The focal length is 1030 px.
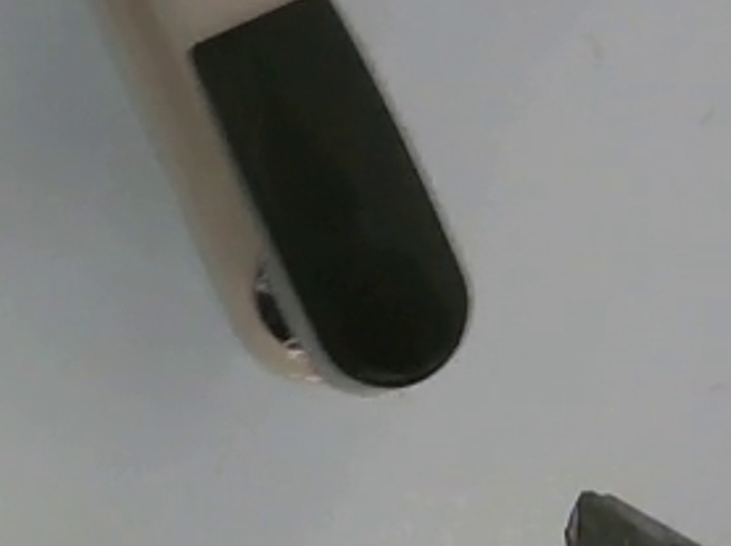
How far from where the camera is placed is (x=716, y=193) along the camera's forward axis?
0.240 metres

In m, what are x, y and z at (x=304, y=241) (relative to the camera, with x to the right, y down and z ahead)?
(-0.010, -0.005, 0.160)

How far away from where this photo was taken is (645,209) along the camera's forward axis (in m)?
0.236

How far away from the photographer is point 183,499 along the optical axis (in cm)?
21.3

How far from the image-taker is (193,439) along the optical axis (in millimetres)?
212

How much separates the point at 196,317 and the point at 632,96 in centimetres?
10.6

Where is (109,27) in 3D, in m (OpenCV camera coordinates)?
(-0.049, -0.047, 0.196)

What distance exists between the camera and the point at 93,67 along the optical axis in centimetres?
19.8

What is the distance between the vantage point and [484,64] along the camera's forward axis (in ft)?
0.725

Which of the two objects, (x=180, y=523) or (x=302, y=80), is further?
(x=180, y=523)

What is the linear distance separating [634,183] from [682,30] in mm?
34

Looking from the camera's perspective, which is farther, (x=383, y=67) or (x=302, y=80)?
(x=383, y=67)

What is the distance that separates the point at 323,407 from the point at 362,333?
0.203 feet

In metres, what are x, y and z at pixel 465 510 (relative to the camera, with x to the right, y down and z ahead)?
(0.022, 0.054, 0.232)

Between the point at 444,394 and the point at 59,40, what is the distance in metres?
0.108

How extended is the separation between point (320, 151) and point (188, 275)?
59mm

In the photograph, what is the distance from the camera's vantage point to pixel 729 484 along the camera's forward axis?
0.824 feet

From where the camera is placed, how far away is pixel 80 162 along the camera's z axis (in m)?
0.199

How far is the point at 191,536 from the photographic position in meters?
0.214
